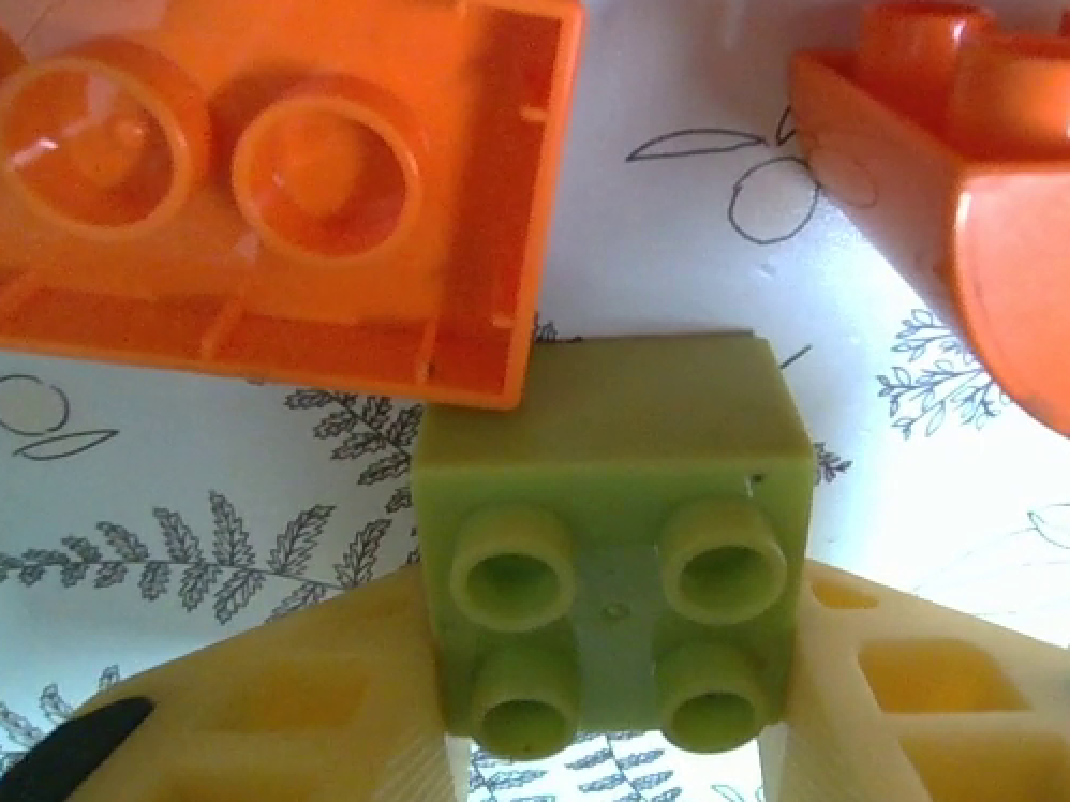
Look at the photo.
- How far should the jaws open to grab the green brick near column 612, row 517? (Unit: cm)
- Roughly 3.2 centimeters
- please estimate depth for the orange brick near column 228, row 164
(Unit: cm)
- Roughly 6.1 centimeters
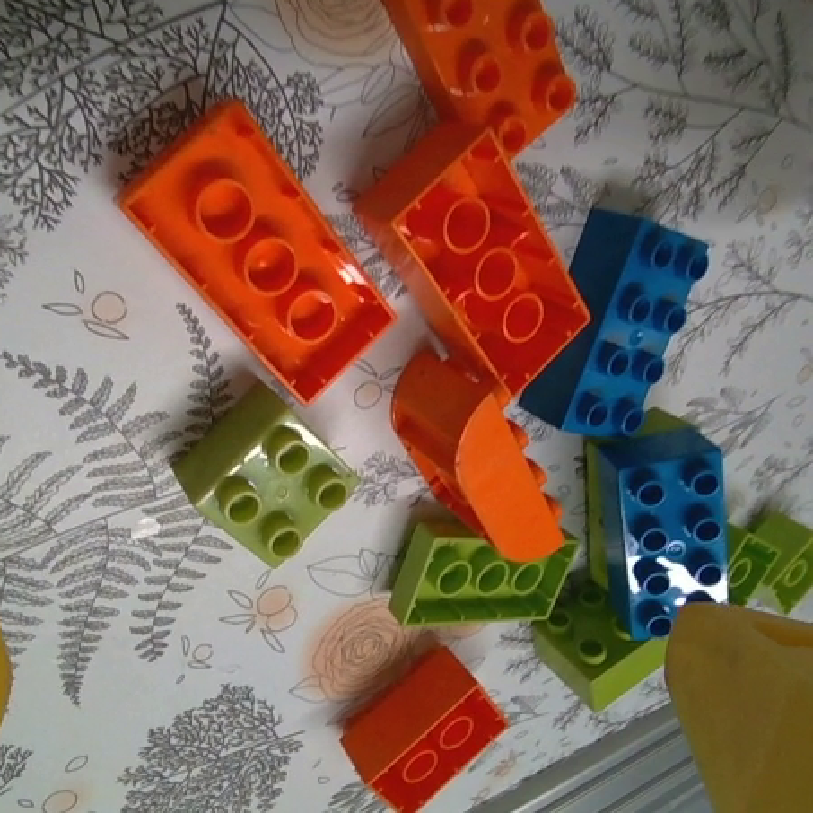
- How far should the jaws open to grab the orange bricks? (Unit: cm)
- Roughly 3.1 centimeters
- please estimate depth for the orange bricks
(Unit: cm)
- Roughly 15.6 centimeters
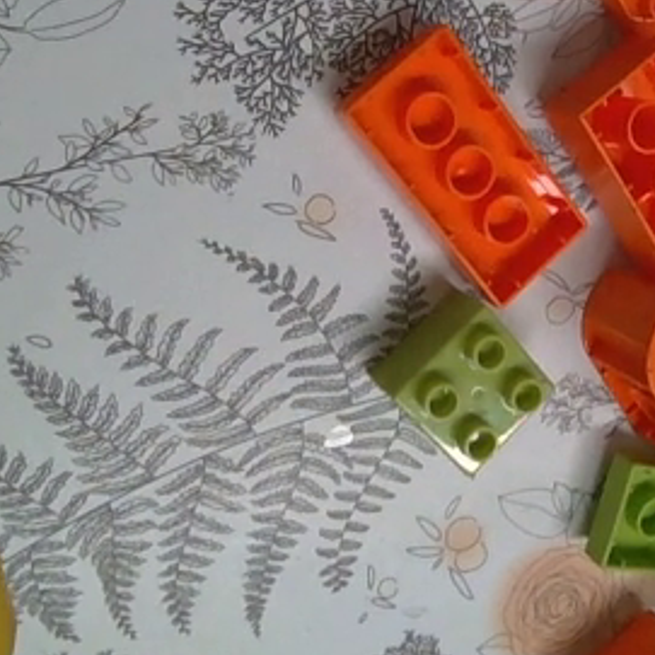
- How far should the jaws open to grab the orange brick? (Unit: cm)
- Roughly 3.0 centimeters
- please estimate depth for the orange brick
(Unit: cm)
- Roughly 22.8 centimeters
